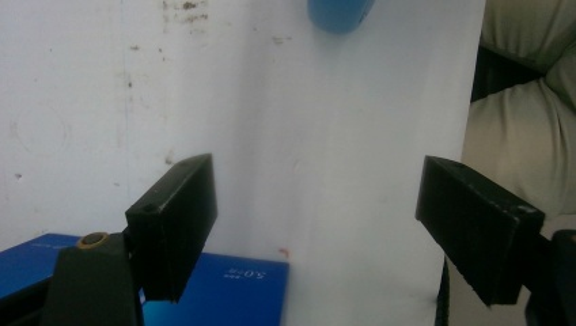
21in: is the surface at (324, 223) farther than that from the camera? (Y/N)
N.
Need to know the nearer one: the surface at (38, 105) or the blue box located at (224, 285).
The blue box located at (224, 285).
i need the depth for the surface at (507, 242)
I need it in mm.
67mm.
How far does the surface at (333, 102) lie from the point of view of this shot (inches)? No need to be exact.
10in.
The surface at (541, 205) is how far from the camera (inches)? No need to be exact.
14in.
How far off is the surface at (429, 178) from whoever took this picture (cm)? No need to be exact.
10cm.
